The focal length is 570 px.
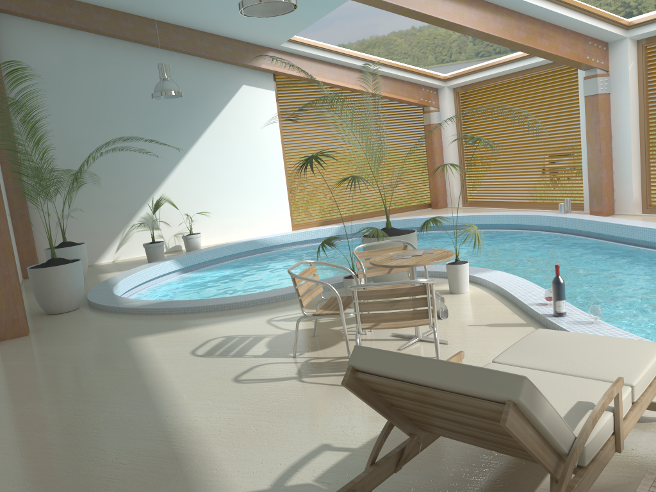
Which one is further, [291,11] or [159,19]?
[159,19]

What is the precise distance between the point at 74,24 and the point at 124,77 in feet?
4.26

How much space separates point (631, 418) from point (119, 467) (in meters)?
2.67

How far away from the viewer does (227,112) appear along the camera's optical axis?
41.2 feet

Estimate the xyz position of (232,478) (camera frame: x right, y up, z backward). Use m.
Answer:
(-0.50, -1.22, -2.98)

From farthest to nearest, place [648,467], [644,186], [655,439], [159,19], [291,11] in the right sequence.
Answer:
[159,19]
[644,186]
[291,11]
[655,439]
[648,467]

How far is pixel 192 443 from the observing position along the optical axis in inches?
134

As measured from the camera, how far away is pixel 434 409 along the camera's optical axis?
2.08m

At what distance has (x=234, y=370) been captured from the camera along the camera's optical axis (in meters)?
4.58

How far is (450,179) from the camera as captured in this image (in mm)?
14662

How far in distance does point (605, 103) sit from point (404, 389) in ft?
32.2

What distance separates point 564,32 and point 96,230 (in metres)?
9.52

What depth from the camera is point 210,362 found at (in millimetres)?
4850

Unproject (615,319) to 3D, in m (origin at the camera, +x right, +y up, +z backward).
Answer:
(2.80, -0.72, -5.52)

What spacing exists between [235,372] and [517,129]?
10.5 meters

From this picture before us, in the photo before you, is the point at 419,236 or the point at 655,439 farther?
the point at 419,236

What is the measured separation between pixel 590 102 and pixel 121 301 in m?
8.56

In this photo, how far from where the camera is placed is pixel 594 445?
2183mm

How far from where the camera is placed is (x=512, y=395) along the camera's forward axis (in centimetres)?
173

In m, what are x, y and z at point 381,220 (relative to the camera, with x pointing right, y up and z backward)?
(1.23, 0.58, -13.05)

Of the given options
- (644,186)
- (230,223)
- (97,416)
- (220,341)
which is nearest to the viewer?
(97,416)

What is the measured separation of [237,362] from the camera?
188 inches

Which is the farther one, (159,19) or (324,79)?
(324,79)
